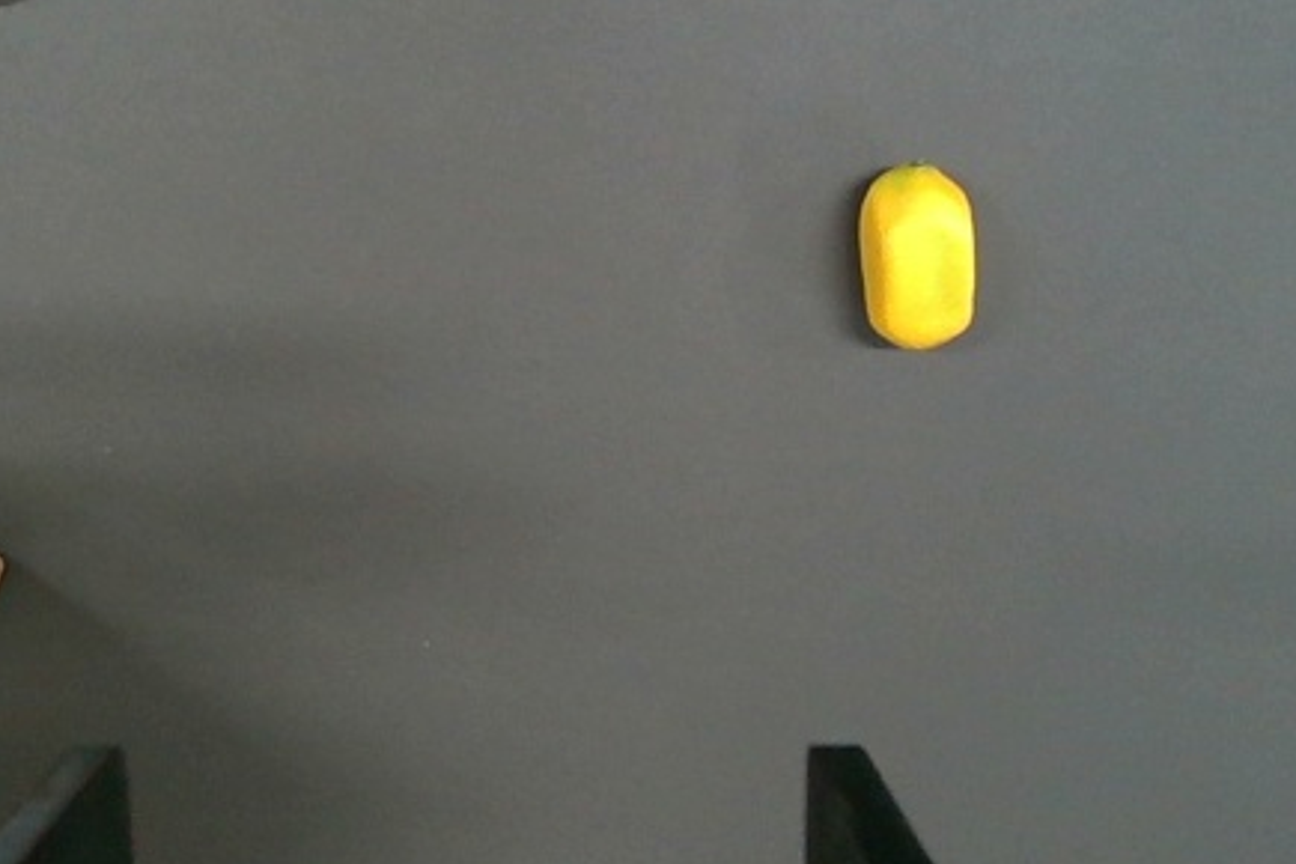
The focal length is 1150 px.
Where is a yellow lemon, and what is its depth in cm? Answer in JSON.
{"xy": [913, 221], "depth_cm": 47.7}
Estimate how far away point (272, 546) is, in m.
0.575
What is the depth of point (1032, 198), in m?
0.516
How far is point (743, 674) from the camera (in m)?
0.590
